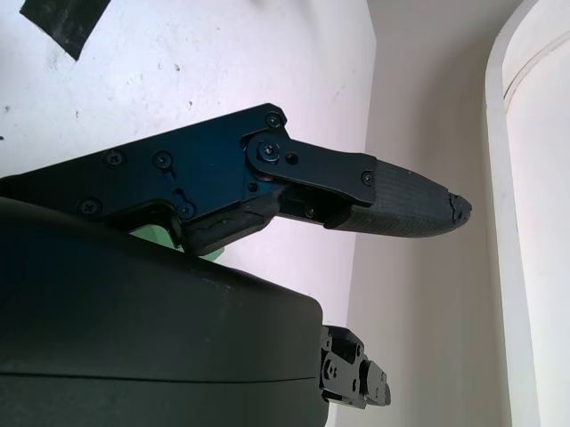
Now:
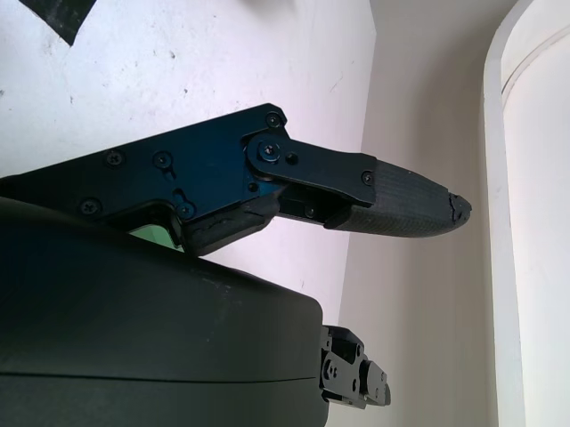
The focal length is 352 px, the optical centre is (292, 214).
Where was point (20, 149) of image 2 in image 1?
[25, 165]
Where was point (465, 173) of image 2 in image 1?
[469, 179]
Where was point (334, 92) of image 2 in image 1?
[336, 101]
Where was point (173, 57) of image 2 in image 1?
[178, 70]
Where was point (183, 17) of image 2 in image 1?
[186, 30]
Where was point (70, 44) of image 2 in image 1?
[76, 59]
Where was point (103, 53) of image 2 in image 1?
[108, 67]
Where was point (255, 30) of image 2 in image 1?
[257, 42]
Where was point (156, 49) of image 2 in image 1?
[160, 62]
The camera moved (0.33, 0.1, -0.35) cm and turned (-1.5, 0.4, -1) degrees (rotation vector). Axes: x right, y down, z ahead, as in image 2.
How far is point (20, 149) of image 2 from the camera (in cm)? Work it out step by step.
In image 1: (25, 165)
Lens distortion: small
Corrected for the turn = (25, 165) rotated by (1.5, -0.4, 1) degrees = (21, 151)
Disparity in y = 151 - 149 = 2 px, too small to triangulate
Estimated depth ~ 16.8 cm
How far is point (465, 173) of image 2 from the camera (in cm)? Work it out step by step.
In image 1: (469, 179)
Lens distortion: small
Corrected for the turn = (469, 179) rotated by (1.5, -0.4, 1) degrees = (467, 173)
Disparity in x = 467 - 465 = 2 px, too small to triangulate
Estimated depth ~ 95.4 cm
